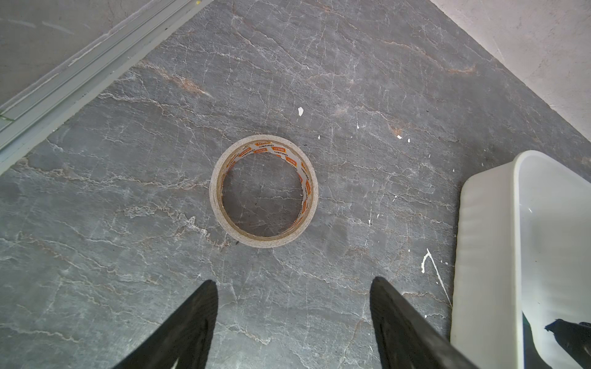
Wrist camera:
* **grip width for the tape roll:** 9.0 cm
* **depth at the tape roll:** 18.9 cm
